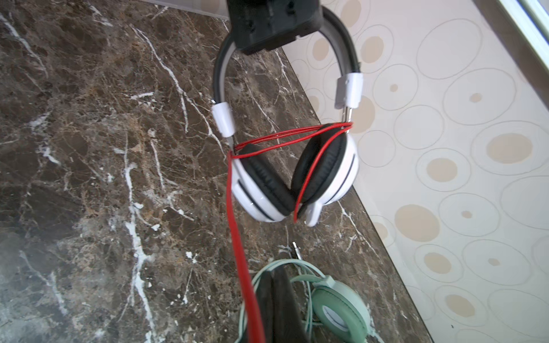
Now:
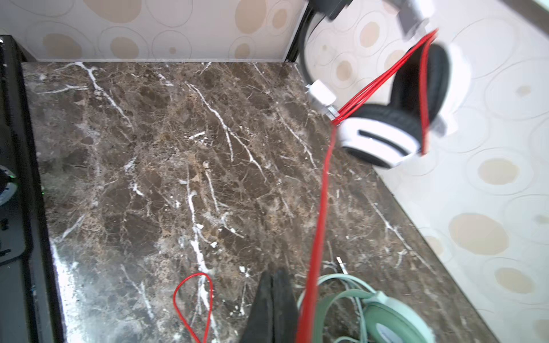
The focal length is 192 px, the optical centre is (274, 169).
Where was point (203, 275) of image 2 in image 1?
[140, 262]
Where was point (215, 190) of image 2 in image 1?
[161, 164]
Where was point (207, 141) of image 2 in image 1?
[155, 105]
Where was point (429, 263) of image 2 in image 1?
[374, 247]
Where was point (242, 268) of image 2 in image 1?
[189, 254]
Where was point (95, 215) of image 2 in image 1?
out of view
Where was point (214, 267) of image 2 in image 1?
[155, 253]
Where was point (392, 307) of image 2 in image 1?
[338, 290]
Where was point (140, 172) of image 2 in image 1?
[56, 133]
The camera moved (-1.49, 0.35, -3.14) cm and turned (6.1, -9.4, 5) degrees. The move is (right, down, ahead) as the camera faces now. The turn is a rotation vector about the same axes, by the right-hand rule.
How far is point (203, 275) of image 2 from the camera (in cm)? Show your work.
Match in image 1: (140, 262)
Lens distortion: small, but non-square pixels can throw off triangulation
Depth ≈ 30.5 cm
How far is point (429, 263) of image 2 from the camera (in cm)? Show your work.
Match in image 1: (374, 247)
Lens distortion: small, but non-square pixels can throw off triangulation
Depth ≈ 50.3 cm
